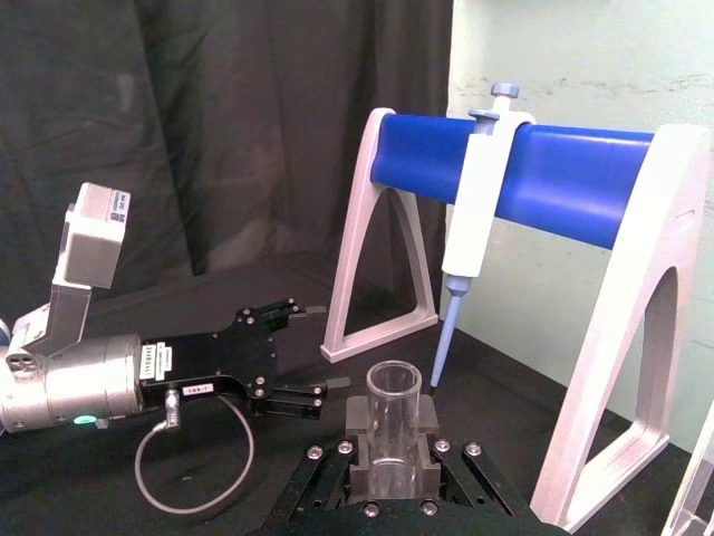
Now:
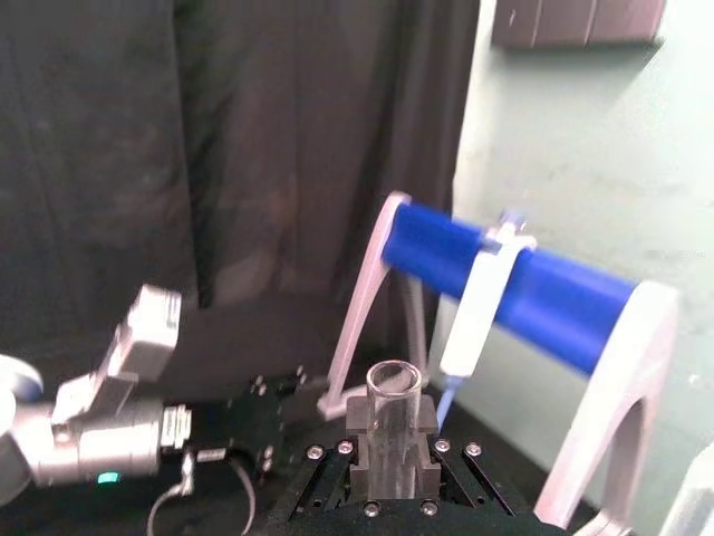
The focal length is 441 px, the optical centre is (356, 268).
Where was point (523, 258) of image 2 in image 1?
[523, 133]
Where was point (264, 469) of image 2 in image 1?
[257, 398]
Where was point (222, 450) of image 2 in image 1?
[209, 385]
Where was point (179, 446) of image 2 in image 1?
[160, 378]
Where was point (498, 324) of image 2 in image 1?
[500, 219]
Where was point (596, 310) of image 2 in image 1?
[612, 175]
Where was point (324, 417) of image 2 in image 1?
[327, 359]
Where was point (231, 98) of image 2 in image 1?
[199, 44]
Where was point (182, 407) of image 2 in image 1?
[162, 342]
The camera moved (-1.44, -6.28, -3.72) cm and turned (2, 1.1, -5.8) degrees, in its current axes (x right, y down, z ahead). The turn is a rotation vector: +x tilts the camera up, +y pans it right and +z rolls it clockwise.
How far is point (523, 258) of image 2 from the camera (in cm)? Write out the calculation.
Same point in image 1: (523, 133)
Lens distortion: small
With the camera's turn undone = (523, 133) rotated by (-2, -1.1, 5.8) degrees = (524, 167)
Parallax in y = 167 - 258 = -91 px
Pixels from centre = 167 - 268 = -101 px
Depth = (focal length * move down - pixels from centre * move ahead) / parallax = (441 * (-6.28) - (-101) * (-3.72)) / (-91) = (-2769.48 - 375.72) / (-91) = -3145.2 / (-91) = 34.6 cm
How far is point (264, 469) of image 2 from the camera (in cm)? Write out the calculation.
Same point in image 1: (257, 398)
Lens distortion: small
With the camera's turn undone = (257, 398) rotated by (-2, -1.1, 5.8) degrees = (233, 404)
Parallax in y = 404 - 469 = -65 px
Pixels from centre = 404 - 268 = 136 px
Depth = (focal length * move down - pixels from centre * move ahead) / parallax = (441 * (-6.28) - 136 * (-3.72)) / (-65) = (-2769.48 - (-505.92)) / (-65) = -2263.56 / (-65) = 34.8 cm
